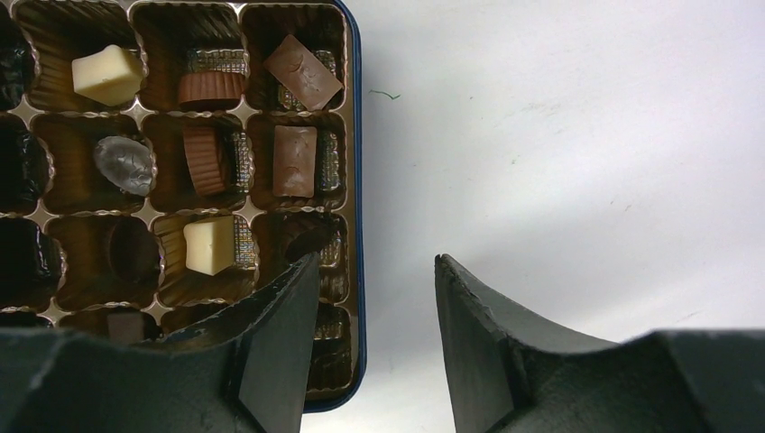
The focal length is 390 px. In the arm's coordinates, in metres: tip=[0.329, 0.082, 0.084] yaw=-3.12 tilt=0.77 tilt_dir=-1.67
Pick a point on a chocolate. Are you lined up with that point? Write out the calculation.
Chocolate: pixel (299, 69)
Where the gripper would land if lowered vertically: (370, 247)
Gap right in the picture ≈ -0.033 m
Gap up in the picture ≈ 0.083 m
Picture right, in the arm's axes = (cos(yaw), sin(yaw)) = (cos(-3.12), sin(-3.12)) = (-1.000, -0.022)
Picture up, in the arm's axes = (-sin(yaw), cos(yaw)) = (0.022, -1.000)
Move = gap right * picture right + gap up * picture up = -0.033 * (-1.000, -0.022) + 0.083 * (0.022, -1.000) = (0.035, -0.082) m
Goal = tip + move = (0.329, 0.082) + (0.035, -0.082) = (0.364, 0.000) m
Distance to move = sqrt(0.035^2 + (-0.082)^2) = 0.089 m
Lined up (within 0.02 m)? 0.089 >= 0.02, so no
